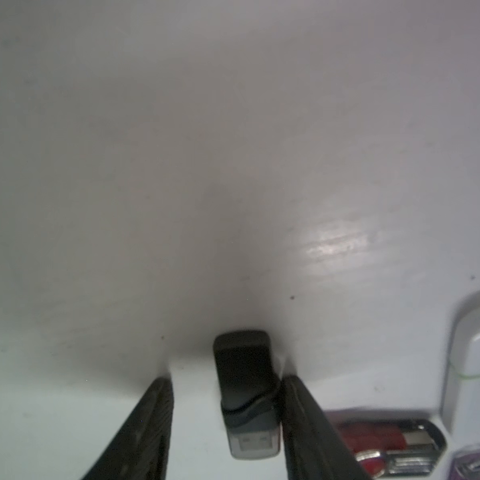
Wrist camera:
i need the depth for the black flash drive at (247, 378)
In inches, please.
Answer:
About 3.3 in.
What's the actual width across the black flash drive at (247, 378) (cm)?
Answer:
It measures about 1.8 cm.
